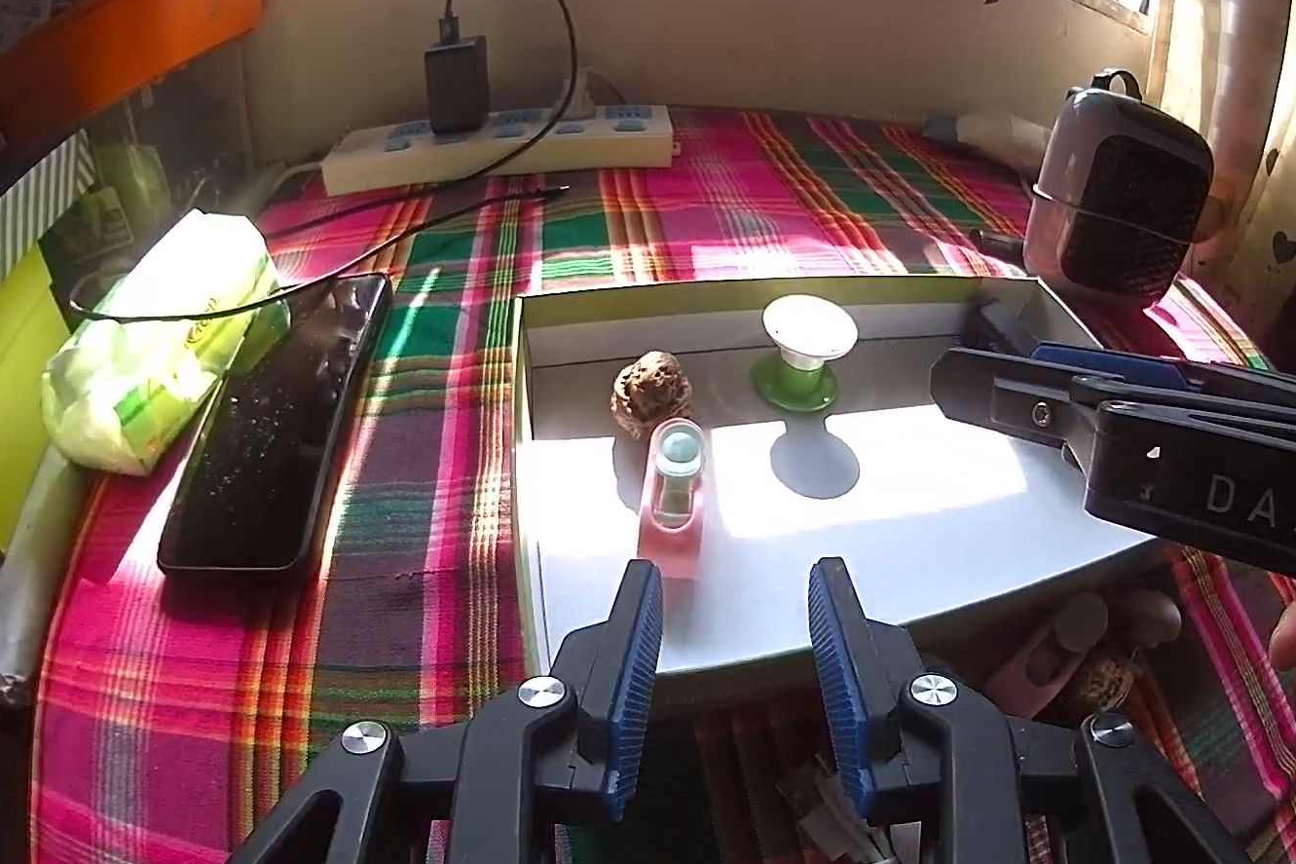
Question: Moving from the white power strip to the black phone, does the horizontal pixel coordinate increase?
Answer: no

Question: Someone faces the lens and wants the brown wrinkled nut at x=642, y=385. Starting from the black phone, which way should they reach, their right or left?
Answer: left

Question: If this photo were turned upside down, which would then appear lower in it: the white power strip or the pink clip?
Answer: the white power strip

